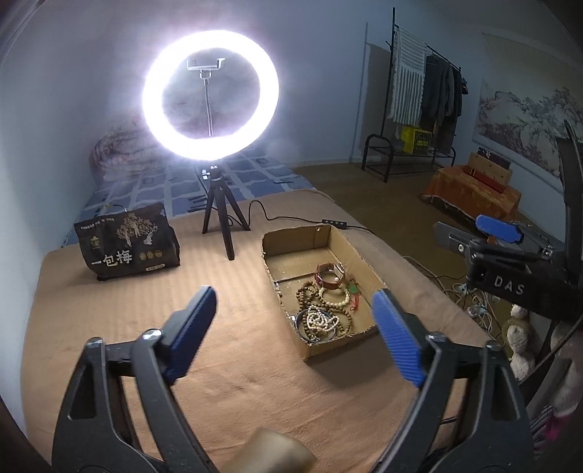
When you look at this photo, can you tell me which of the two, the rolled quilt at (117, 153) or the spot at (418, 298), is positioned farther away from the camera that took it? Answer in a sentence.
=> Between the rolled quilt at (117, 153) and the spot at (418, 298), the more distant from the lens is the rolled quilt at (117, 153).
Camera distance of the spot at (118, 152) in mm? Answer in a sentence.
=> The spot at (118, 152) lies at roughly 837 mm from the camera.
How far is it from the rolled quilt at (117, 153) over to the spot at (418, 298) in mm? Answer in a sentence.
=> Taking depth into account, the rolled quilt at (117, 153) and the spot at (418, 298) are 1345 mm apart.
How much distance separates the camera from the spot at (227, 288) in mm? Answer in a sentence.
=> In camera coordinates, the spot at (227, 288) has a depth of 418 mm.
